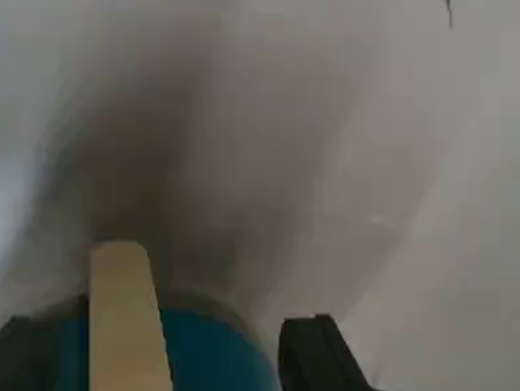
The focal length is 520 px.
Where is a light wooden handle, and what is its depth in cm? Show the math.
Location: (127, 354)
Opposite edges: (88, 353), (166, 353)
Span in the image = 166 − 88 = 78 px
Physical span ≈ 3.5 cm
Distance = focal length × physical span ÷ span in the image = 520 × 3.5 ÷ 78 = 23.3 cm
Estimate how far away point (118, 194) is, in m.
0.30
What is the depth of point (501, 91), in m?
0.32
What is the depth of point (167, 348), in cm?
28.8
